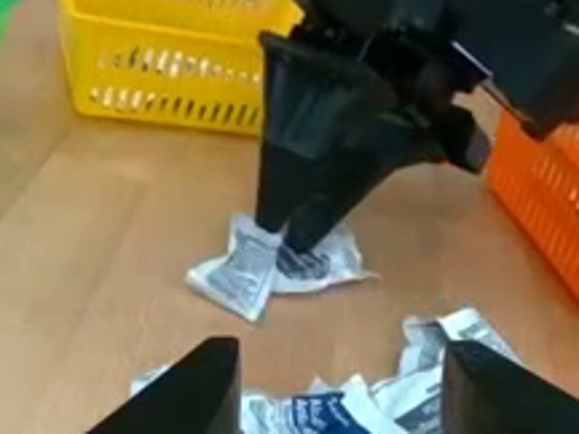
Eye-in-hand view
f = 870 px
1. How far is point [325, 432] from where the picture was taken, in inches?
11.0 inches.
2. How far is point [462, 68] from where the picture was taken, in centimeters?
Somewhere near 37.2 centimeters.
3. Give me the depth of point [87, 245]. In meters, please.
0.343 meters, roughly.
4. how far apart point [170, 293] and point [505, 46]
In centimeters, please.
16.2 centimeters
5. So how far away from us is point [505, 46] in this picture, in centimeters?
Close to 34.5 centimeters.
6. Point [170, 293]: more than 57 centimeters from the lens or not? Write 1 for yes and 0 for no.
0
